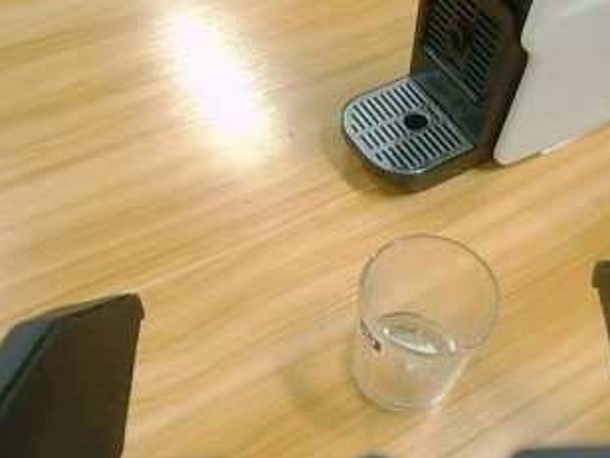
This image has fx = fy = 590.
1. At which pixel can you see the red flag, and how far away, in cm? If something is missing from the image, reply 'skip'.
skip
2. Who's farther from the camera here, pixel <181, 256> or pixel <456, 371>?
Pixel <181, 256>
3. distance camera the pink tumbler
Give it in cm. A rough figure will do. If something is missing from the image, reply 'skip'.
skip
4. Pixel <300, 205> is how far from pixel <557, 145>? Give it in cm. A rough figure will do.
~21 cm
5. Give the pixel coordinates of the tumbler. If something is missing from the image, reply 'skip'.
<426, 324>
